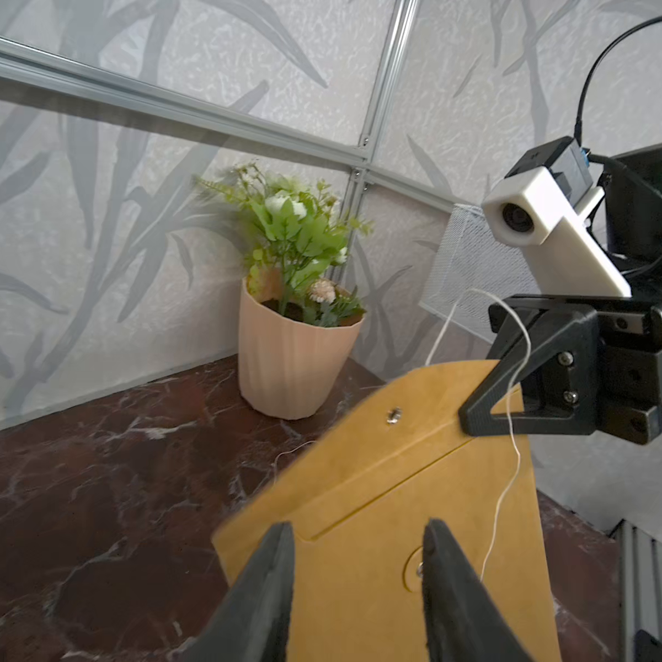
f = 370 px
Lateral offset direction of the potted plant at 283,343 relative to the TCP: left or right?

Left

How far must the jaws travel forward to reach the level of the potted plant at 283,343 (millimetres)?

Approx. 401 mm

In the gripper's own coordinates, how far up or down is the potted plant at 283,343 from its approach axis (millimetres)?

Down: 168 mm

